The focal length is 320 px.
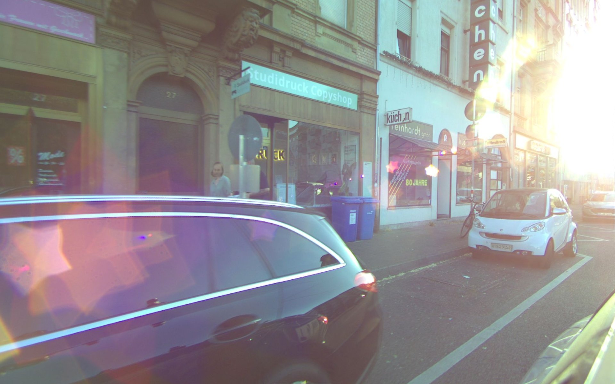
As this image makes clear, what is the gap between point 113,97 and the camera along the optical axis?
16.5 ft

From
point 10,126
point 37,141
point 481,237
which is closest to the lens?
point 37,141

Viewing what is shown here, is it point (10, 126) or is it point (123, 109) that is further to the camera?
point (10, 126)

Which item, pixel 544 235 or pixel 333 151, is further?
pixel 333 151

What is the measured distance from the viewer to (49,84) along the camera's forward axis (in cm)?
500

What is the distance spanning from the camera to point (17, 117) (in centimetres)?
499

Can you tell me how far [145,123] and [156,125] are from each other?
0.20m

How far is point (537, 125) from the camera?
19656 millimetres

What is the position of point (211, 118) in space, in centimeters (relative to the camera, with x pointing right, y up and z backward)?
(-177, 130, -615)

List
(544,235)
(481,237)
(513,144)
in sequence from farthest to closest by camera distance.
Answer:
(513,144), (481,237), (544,235)

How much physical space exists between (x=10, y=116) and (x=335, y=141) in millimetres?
7762

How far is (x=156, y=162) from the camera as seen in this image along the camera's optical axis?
5.83 metres

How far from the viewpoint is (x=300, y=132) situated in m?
11.7

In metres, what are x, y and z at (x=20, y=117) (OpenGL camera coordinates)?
(-4.46, 1.07, -5.02)

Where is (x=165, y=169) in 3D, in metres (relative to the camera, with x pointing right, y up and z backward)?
(-2.56, 0.34, -5.89)

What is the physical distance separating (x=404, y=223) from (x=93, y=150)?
874 cm

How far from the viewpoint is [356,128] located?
28.6 feet

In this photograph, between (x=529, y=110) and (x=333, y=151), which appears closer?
(x=333, y=151)

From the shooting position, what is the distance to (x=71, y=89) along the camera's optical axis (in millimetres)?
5200

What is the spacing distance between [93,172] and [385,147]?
7.59 m

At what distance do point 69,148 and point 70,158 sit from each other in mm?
167

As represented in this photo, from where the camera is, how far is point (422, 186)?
1194 cm

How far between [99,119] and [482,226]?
771 cm
